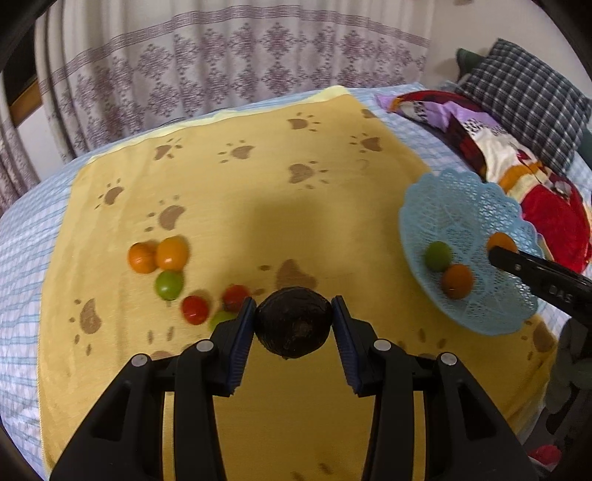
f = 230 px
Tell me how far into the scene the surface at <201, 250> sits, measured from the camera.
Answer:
About 0.241 meters
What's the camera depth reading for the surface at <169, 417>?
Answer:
About 0.130 meters
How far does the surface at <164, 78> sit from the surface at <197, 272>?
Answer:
About 0.748 meters
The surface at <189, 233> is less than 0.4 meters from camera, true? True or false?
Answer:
True
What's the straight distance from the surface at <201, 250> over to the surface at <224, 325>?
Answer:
About 0.167 meters
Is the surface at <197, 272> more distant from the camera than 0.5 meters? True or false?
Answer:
False
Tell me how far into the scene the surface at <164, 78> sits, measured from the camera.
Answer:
About 0.527 meters
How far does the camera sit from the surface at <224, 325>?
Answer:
About 0.093 meters
